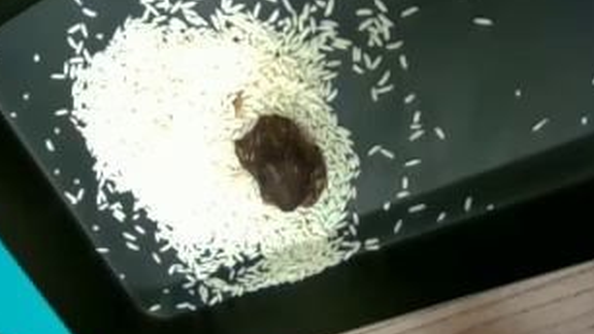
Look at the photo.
less depth (pixel x=82, y=298 vs pixel x=519, y=80) = pixel x=519, y=80
real distance pixel x=82, y=298 to pixel x=187, y=216 (inches) = 2.6
pixel x=587, y=117 observed depth (inches) = 10.2
distance camera to pixel x=167, y=78 (inches) = 10.4
camera depth of pixel x=187, y=216 (inches) = 11.6
lens-to-pixel x=593, y=307 distance (inches) = 11.7
